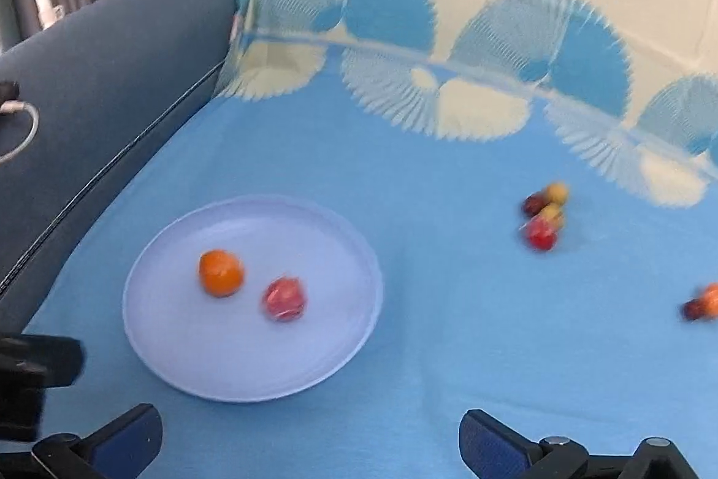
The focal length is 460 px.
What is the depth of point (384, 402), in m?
0.31
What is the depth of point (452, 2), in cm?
51.6
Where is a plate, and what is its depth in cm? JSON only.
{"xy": [217, 350], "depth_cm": 33.7}
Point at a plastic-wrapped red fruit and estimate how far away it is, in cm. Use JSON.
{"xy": [282, 303], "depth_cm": 34.3}
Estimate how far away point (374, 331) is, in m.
0.35
